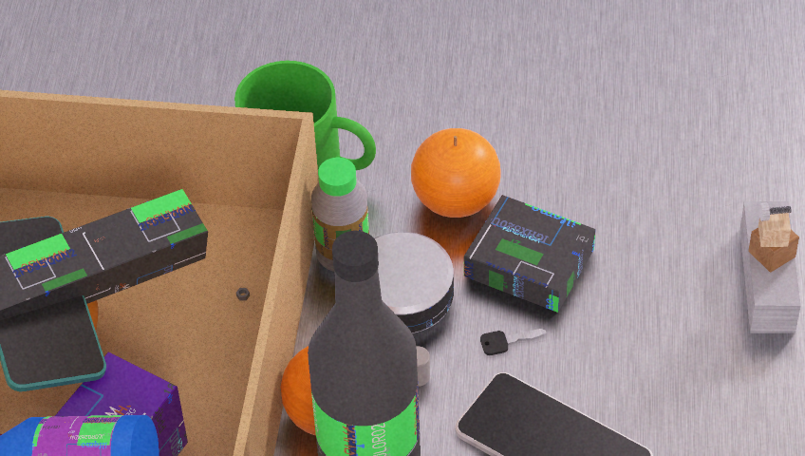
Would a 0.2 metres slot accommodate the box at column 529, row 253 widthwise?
yep
